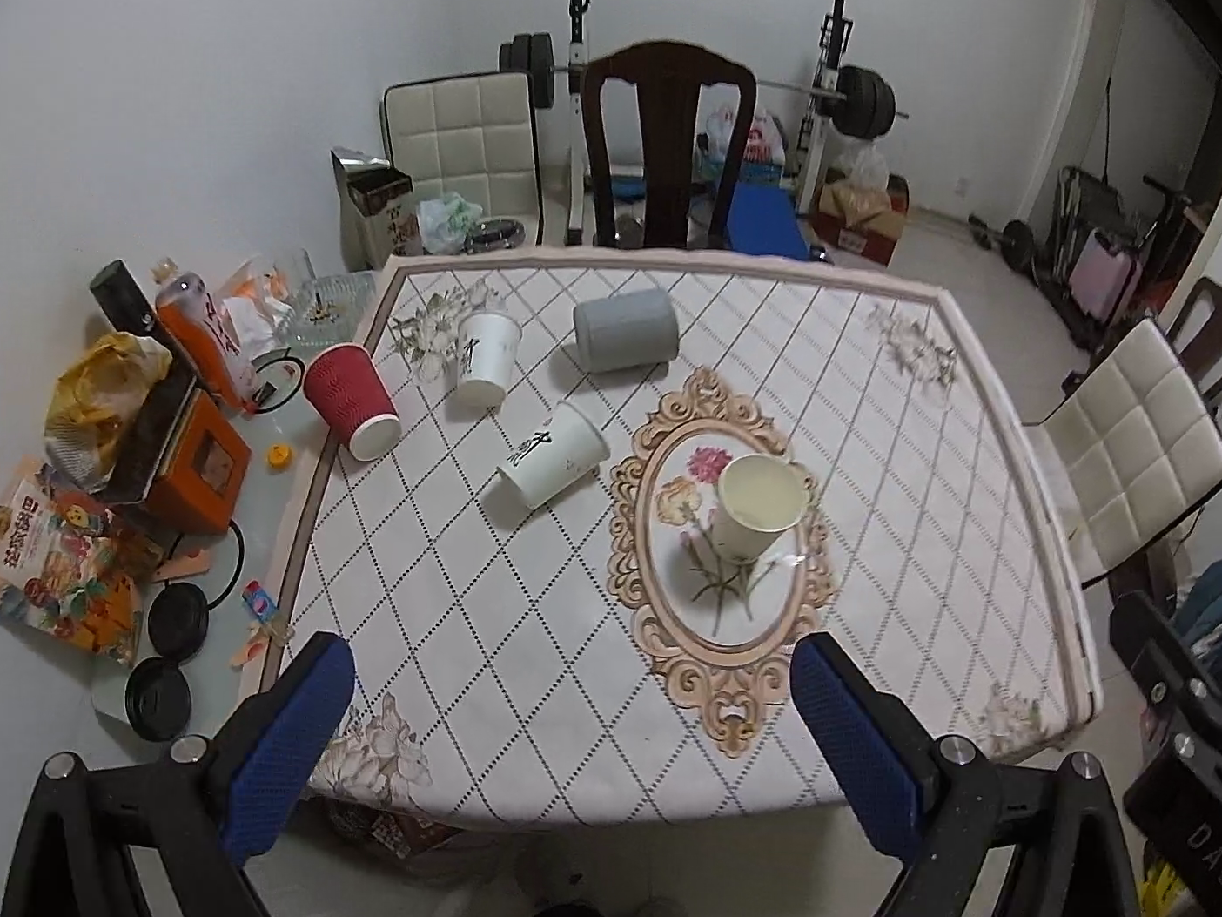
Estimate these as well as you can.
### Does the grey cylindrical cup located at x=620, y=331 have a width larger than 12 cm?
No.

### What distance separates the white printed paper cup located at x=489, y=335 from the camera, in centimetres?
55.1 cm.

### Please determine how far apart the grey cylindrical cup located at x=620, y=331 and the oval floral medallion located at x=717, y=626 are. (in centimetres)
30.7 cm.

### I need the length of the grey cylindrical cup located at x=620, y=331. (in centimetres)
10.9 cm.

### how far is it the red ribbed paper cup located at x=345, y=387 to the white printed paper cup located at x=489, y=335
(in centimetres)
16.2 cm.

